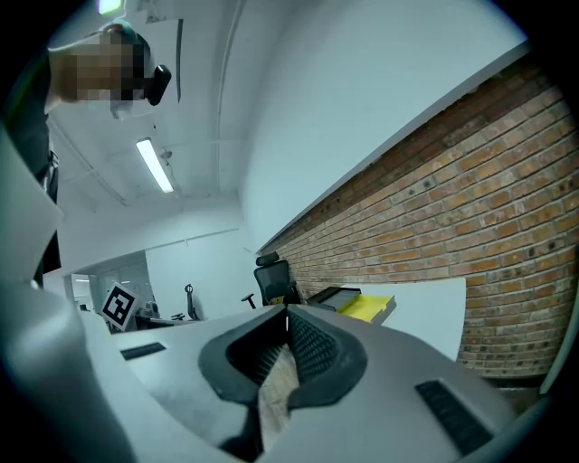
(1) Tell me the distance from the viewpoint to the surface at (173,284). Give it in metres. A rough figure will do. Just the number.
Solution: 2.19
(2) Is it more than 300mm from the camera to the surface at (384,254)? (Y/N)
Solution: Y
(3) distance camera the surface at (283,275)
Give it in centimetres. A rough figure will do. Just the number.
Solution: 181
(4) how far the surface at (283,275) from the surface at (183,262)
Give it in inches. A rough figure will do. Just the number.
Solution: 88
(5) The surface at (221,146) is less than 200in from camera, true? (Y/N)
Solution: Y
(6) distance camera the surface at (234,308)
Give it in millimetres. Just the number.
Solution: 2535
